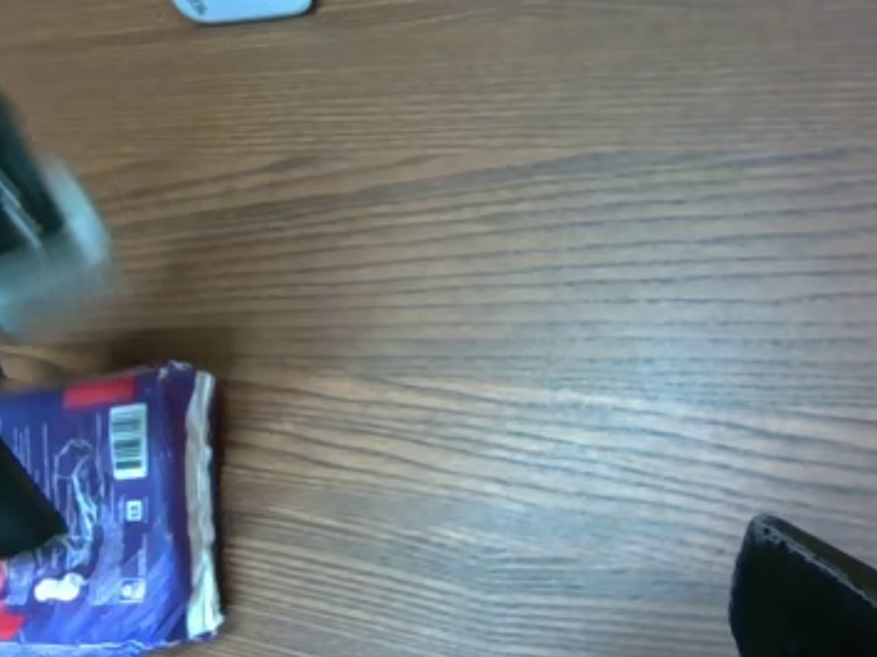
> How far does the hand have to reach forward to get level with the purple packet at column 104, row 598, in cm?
about 18.2 centimeters
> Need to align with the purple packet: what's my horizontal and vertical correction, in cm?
left 10.3 centimeters and down 20.4 centimeters
